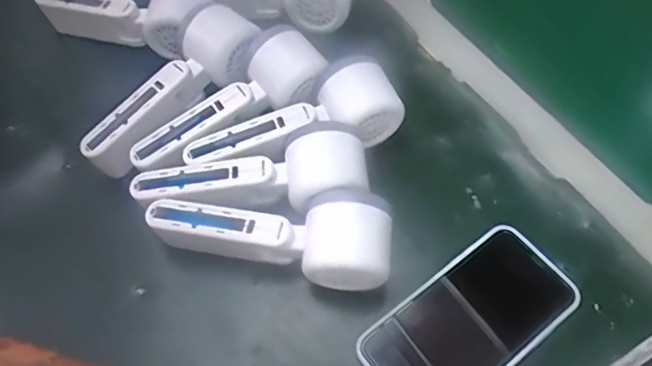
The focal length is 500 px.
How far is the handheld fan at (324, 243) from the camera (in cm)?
34.1
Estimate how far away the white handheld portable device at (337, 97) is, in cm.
37.7
